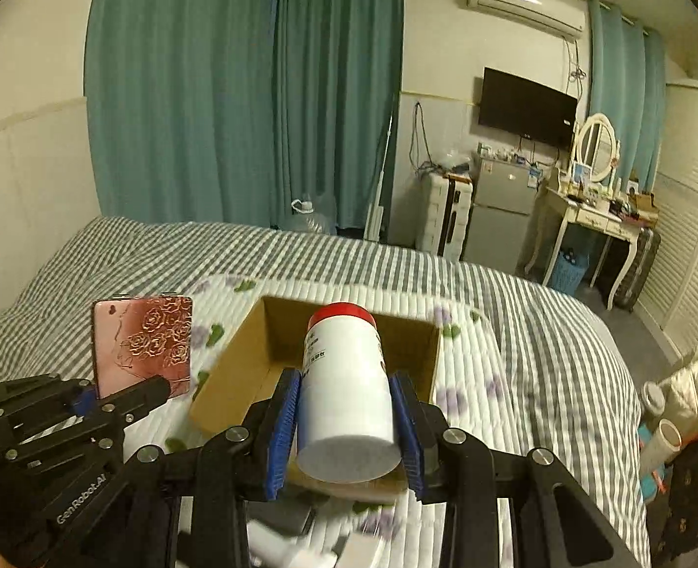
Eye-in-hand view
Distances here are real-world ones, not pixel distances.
Q: Say how far the spot at (x=352, y=47) is from the spot at (x=290, y=172). A rough figure will do. Say it as you would aloud.
A: one hundred eleven centimetres
Q: Looking at this photo, is the spot at (x=386, y=514) farther from the camera than the spot at (x=535, y=427)? Reply YES or NO.
A: NO
Q: How much distance separates the camera from the spot at (x=352, y=47)? A rough figure will do. Say it as you would aloud.
A: one hundred sixty-eight centimetres
